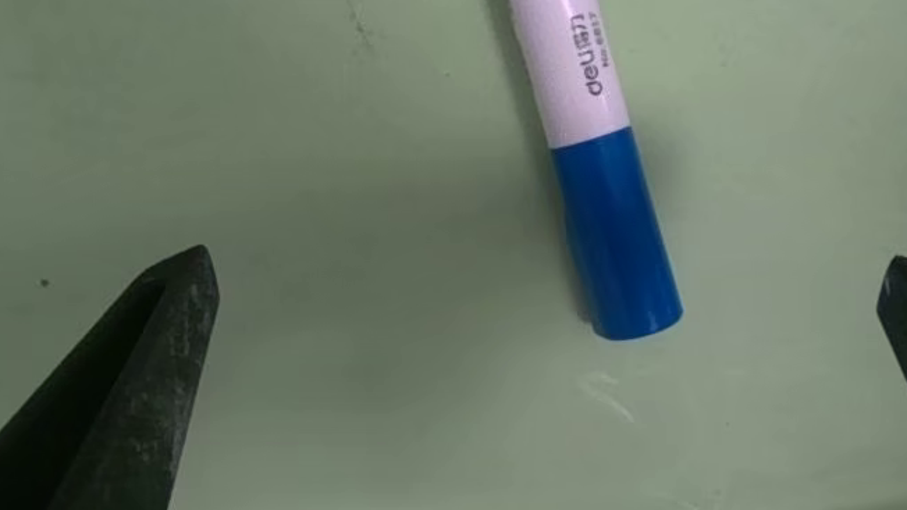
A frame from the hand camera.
<question>The blue cap — real length? Use a full sentence.</question>
<answer>From one end to the other, the blue cap is roughly 4 cm.</answer>
<question>Estimate the real-world distance between the green tray at (6, 79) and the blue cap at (612, 238). Use a full sentence.</question>
<answer>The actual distance between the green tray and the blue cap is close to 12 cm.</answer>
<question>distance from camera to the green tray? Use a full sentence.</question>
<answer>Relative to the camera, the green tray sits at a depth of 17 cm.</answer>
<question>Give the depth of the blue cap relative to the camera. Use a full sentence.</question>
<answer>The blue cap is at a depth of 17 cm.</answer>
<question>Planning a pinch grasp: is the blue cap narrower than the 4 cm finger gap? (Y/N)</question>
<answer>Y</answer>
